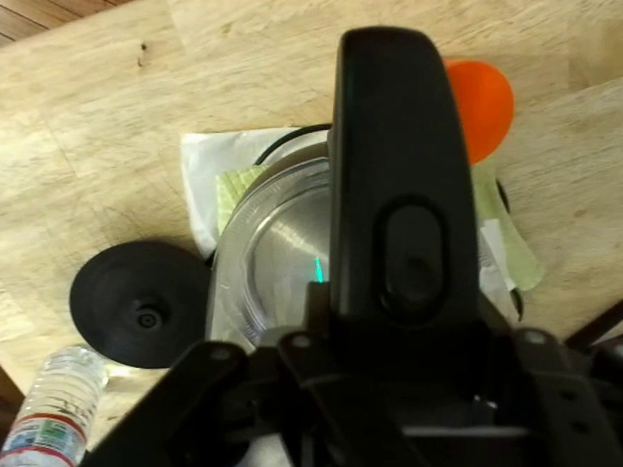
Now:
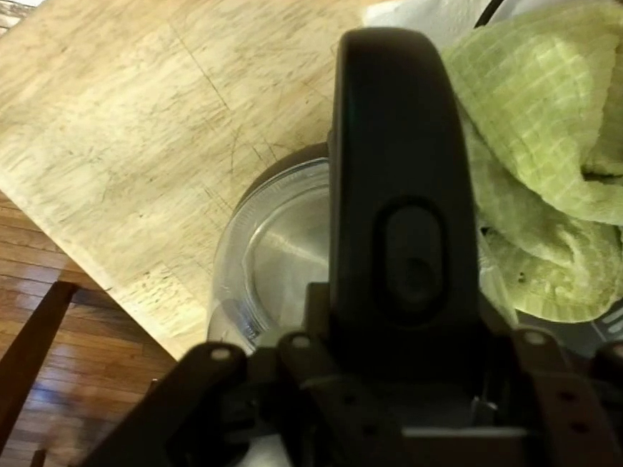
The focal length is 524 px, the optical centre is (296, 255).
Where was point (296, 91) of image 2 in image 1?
[128, 174]
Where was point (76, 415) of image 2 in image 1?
out of view
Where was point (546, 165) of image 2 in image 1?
hidden
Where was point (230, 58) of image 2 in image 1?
[82, 142]
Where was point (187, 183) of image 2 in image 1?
[33, 222]
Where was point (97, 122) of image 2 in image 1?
out of view
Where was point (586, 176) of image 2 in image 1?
hidden
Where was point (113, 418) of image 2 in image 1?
out of view
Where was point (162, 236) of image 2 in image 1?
[4, 259]
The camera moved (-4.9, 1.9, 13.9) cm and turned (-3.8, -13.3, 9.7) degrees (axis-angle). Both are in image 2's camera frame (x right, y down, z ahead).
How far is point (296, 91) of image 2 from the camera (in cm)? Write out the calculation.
Same point in image 1: (128, 174)
Lens distortion: small
With the camera's turn undone = (128, 174) rotated by (3.8, 13.3, -9.7) degrees = (240, 161)
Shift in y = 161 − 91 = 70 px
Pixels from centre = 161 − 255 = -94 px
Depth = (focal length × move down − pixels from centre × move ahead) ÷ shift = (524 × 1.9 − (-94) × 13.9) ÷ 70 = (995.6 − (-1306.6)) ÷ 70 = 2302.2 ÷ 70 = 32.9 cm
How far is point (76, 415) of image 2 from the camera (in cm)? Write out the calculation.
Same point in image 1: out of view, so can't triangulate
Depth ≈ 185.5 cm
